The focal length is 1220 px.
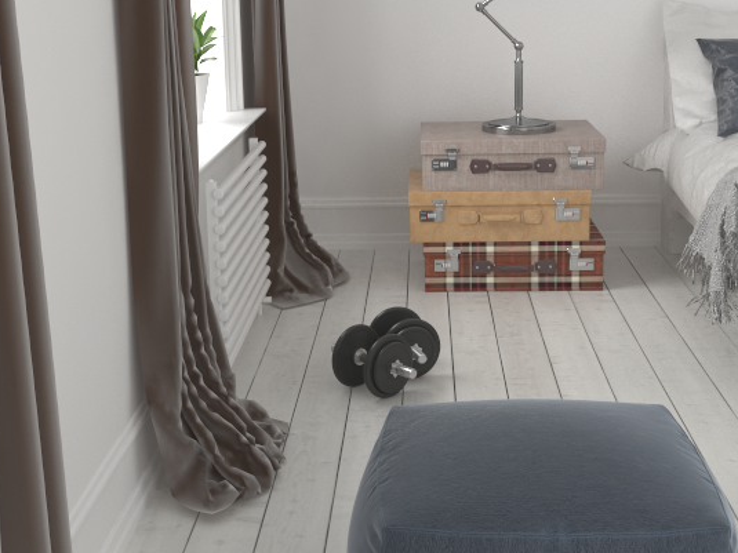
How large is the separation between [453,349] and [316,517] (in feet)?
3.93

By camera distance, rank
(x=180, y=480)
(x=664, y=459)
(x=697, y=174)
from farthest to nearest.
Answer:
(x=697, y=174)
(x=180, y=480)
(x=664, y=459)

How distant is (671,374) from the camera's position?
3.51 m

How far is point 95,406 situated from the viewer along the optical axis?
2396 mm

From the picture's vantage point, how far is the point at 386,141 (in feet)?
16.4

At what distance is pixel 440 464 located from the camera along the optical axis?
194 cm

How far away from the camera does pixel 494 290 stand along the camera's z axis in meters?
4.41

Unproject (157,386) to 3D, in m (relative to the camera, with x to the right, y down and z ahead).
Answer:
(-0.46, 0.24, 2.68)

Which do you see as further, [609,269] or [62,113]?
[609,269]

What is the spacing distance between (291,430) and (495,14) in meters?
2.33

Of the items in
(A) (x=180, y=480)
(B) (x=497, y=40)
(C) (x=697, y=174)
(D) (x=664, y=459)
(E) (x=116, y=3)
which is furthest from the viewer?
(B) (x=497, y=40)

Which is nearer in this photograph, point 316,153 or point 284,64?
point 284,64

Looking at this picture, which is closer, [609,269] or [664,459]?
[664,459]

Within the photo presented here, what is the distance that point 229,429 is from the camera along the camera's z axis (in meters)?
2.81

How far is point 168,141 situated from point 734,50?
2.54 metres

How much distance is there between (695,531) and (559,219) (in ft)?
8.56

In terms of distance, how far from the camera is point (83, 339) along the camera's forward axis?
7.57 ft

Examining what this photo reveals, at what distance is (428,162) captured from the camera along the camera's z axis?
14.1ft

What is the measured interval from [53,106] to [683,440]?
1.22 metres

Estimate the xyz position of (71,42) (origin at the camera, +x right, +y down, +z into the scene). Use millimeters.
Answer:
(-545, -429, 2212)

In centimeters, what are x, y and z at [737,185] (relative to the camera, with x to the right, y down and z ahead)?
(103, -26, 341)

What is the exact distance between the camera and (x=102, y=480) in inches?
95.2

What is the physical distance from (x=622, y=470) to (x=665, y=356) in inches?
72.6
